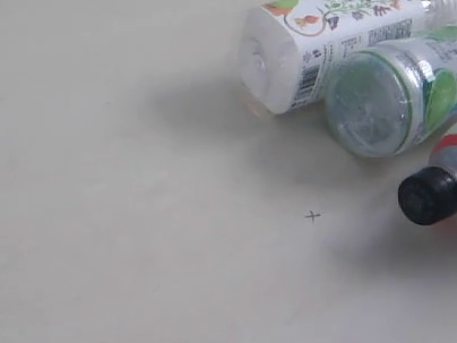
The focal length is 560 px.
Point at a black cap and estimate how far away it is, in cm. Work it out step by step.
Location: (430, 195)
Edge pixels: (417, 172), (441, 219)
Size in pixels = sqrt((441 - 417)^2 + (219 - 172)^2) = 53 px
True size ≈ 2.9 cm
Depth = focal length * true size / size in pixels = 560 * 2.9 / 53 = 30.6 cm
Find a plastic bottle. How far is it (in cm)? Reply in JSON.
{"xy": [395, 91], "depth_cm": 32.6}
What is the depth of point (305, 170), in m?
0.365
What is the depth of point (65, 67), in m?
0.405
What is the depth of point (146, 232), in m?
0.324
